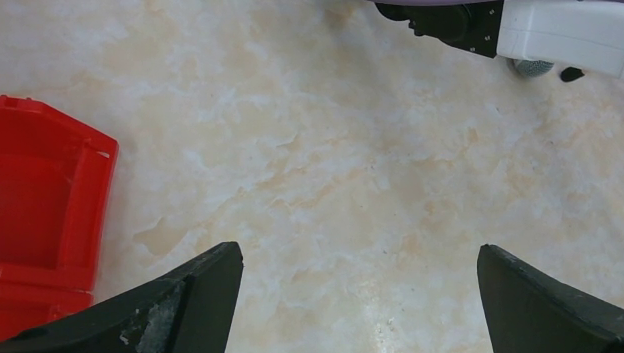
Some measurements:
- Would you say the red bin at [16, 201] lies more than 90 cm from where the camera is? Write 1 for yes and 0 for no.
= 0
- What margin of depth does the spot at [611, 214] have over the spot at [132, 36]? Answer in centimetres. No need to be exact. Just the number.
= 7
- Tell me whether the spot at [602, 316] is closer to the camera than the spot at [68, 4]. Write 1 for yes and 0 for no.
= 1
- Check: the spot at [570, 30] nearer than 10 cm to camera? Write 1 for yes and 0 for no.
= 0
